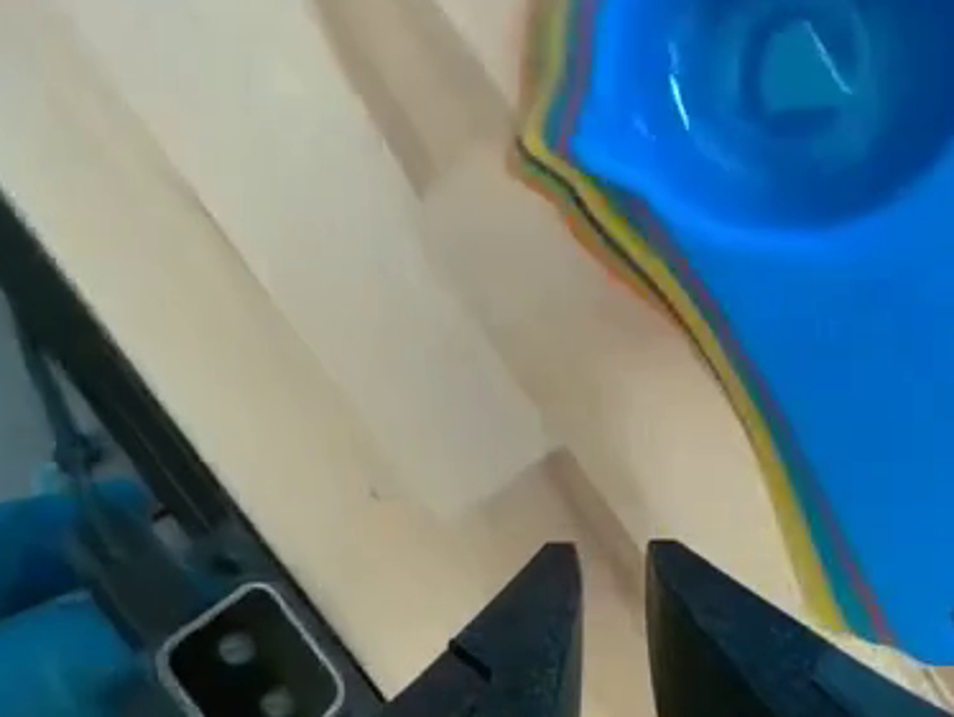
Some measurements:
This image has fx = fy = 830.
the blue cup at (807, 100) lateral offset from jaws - 2.7 centimetres right
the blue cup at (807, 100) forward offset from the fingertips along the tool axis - 3.0 centimetres
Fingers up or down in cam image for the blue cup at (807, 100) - Up
